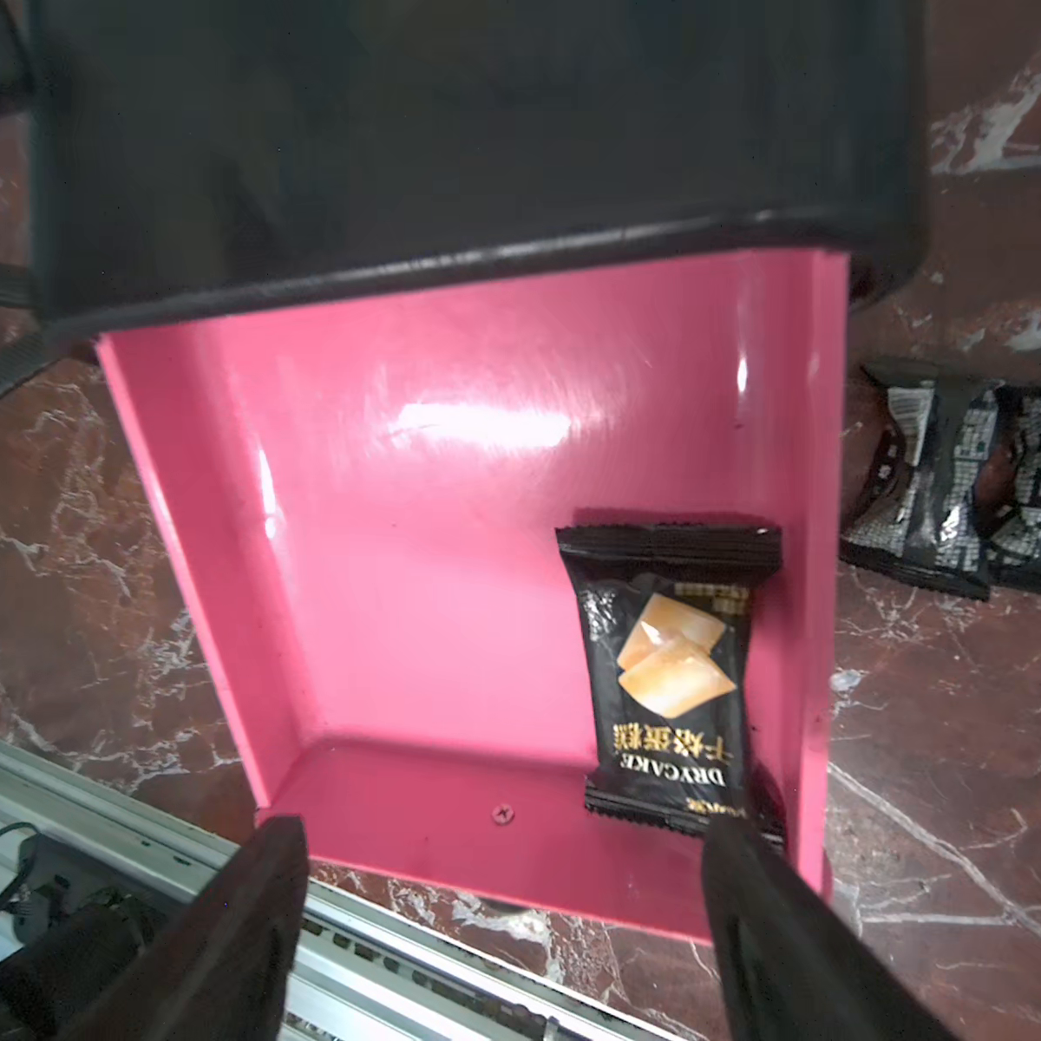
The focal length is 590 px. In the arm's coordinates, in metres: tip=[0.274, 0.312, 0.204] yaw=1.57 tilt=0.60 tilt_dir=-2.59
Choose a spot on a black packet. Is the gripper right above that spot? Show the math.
Black packet: at (663, 579)
Going straight down, the gripper lands at: (593, 718)
Gap right in the image ~ 0.020 m
Gap up in the image ~ 0.037 m
Image right, in the arm's axes = (cos(yaw), sin(yaw)) = (cos(1.57), sin(1.57)) = (0.001, 1.000)
Image up, in the arm's axes = (-sin(yaw), cos(yaw)) = (-1.000, 0.001)
Move = gap right * image right + gap up * image up = 0.020 * (0.001, 1.000) + 0.037 * (-1.000, 0.001) = (-0.037, 0.020) m
New position = tip + move = (0.274, 0.312) + (-0.037, 0.020) = (0.237, 0.332) m
Distance to move = sqrt((-0.037)**2 + 0.020**2) = 0.042 m
Lined up (within 0.02 m)? 0.042 >= 0.02, so no
